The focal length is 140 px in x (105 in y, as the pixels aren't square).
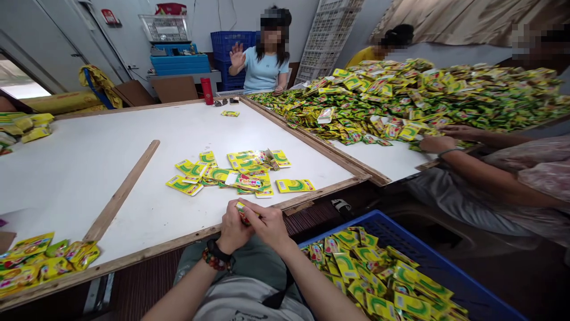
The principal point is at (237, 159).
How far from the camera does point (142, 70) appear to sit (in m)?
2.047

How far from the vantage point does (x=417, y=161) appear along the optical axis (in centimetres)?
57.4

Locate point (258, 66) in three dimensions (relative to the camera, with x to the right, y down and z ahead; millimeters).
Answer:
(168, -985, 1108)

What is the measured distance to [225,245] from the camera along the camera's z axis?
0.943ft

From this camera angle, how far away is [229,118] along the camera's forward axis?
0.894 meters

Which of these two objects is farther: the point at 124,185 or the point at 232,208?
the point at 124,185

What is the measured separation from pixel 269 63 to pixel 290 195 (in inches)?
52.71

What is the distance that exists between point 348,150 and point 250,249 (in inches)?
25.65

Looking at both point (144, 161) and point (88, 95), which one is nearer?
point (144, 161)

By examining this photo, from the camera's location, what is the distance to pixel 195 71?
1965mm

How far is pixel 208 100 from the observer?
1.032 meters

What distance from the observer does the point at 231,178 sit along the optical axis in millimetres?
442

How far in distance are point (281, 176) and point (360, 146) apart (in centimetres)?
46.3

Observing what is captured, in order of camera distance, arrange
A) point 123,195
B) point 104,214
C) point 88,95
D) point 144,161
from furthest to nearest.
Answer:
1. point 88,95
2. point 144,161
3. point 123,195
4. point 104,214

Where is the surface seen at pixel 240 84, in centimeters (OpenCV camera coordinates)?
(4.1, -156.2, 216.1)

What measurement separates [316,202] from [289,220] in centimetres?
31.6

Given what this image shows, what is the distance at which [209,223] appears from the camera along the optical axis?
0.384 metres

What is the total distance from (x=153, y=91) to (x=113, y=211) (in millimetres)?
2672

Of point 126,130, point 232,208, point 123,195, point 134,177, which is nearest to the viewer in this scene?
point 232,208

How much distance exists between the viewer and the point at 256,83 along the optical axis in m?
1.220

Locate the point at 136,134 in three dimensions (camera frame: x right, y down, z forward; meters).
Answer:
(-0.668, -0.222, 0.915)

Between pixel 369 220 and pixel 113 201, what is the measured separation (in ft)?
3.754

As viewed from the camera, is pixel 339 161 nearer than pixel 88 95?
Yes
